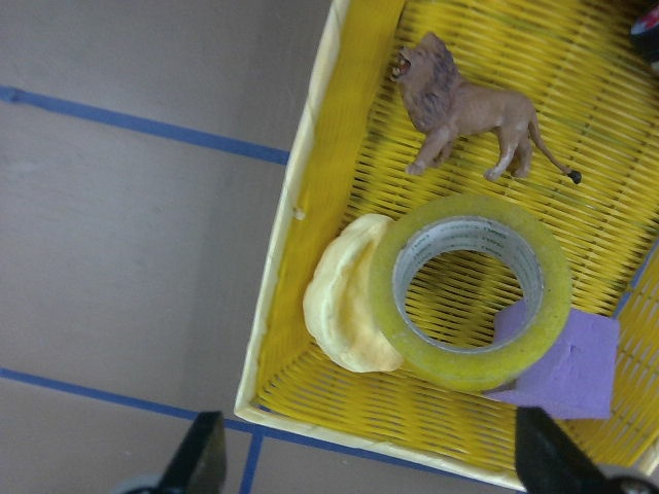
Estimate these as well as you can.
1. Using screen coordinates where y increases downward, is the dy needed to move a cursor from the tape to the pale banana toy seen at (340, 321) negative or positive?
positive
2. If the image were wrongly displayed as its mirror image, which way would one look from the pale banana toy to find the tape, left or right?
left
3. With only leftward moves allowed in the camera's view, which of the tape or the pale banana toy should be moved to close the gap between them?
the tape
4. If you crop this photo a little at a time from the top edge, which of the tape or the pale banana toy gets cut off first?
the tape
